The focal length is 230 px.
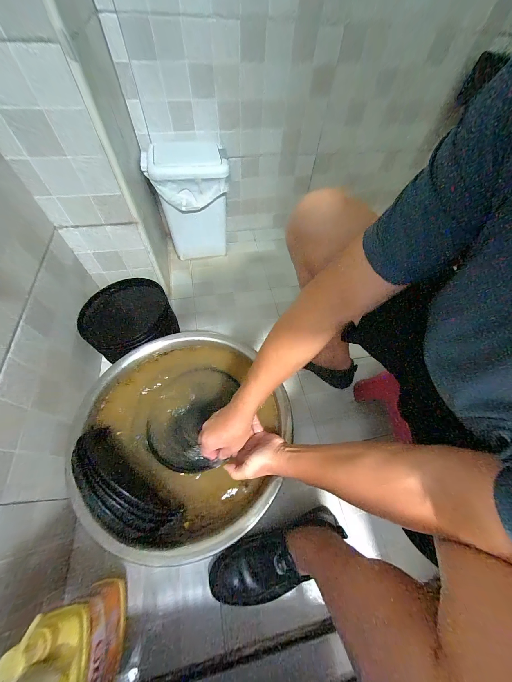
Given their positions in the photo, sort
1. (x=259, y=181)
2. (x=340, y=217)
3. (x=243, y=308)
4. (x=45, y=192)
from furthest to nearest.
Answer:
(x=259, y=181)
(x=243, y=308)
(x=45, y=192)
(x=340, y=217)

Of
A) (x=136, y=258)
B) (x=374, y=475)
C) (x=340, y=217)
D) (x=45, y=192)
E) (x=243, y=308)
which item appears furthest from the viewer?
(x=243, y=308)

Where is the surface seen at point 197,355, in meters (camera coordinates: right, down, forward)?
(-0.157, 0.040, 0.625)

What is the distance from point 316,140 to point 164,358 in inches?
38.17

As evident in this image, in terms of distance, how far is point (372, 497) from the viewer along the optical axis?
0.30 metres

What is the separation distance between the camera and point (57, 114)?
0.44m

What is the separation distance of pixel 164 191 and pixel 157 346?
1.684 ft

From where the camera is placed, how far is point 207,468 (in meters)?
0.48

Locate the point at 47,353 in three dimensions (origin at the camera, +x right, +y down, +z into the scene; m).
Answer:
(-0.478, 0.030, 0.534)

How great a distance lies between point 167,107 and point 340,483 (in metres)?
1.15

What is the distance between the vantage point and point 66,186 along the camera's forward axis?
539mm

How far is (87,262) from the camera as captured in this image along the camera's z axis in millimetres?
703

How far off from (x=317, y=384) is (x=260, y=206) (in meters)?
0.86

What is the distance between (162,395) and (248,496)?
293 millimetres

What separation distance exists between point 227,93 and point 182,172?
338mm

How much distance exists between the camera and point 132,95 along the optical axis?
2.324ft

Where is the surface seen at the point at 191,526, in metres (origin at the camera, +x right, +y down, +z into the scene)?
(-0.120, 0.346, 0.434)

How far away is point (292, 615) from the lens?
466mm

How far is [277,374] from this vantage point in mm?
376

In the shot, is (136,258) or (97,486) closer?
(97,486)

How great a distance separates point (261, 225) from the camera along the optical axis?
3.737ft

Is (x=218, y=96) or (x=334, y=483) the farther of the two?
(x=218, y=96)

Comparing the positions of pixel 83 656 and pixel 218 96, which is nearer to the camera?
pixel 83 656
